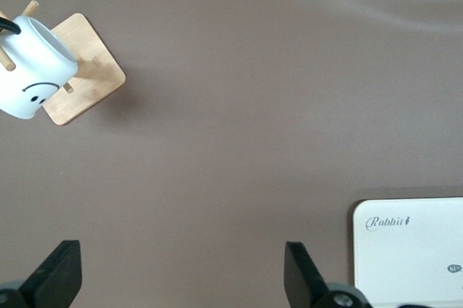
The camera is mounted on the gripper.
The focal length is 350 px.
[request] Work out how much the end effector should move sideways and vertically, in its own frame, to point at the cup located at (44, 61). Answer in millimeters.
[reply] 163 millimeters left, 117 millimeters up
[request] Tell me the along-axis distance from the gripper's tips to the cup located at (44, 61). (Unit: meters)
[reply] about 0.217 meters
